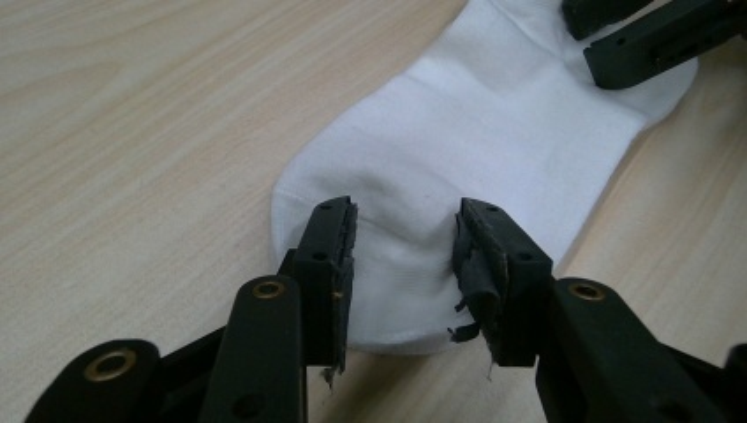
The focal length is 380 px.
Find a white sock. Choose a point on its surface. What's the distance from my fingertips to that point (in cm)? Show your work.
Where the fingertips would meet: at (406, 237), depth: about 11.4 cm
White sock: at (490, 127), depth: about 13.3 cm
Forward = object depth - fingertip depth = 13.3 - 11.4 = 1.9 cm
Right of the fingertips: about 3.1 cm
Down from the fingertips: about -3.7 cm
Distance = sqrt(forward^2 + right^2 + down^2) = sqrt(1.9^2 + 3.1^2 + (-3.7)^2) = 5.2 cm
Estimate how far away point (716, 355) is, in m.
0.114
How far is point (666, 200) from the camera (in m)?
0.138
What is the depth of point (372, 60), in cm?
15.5
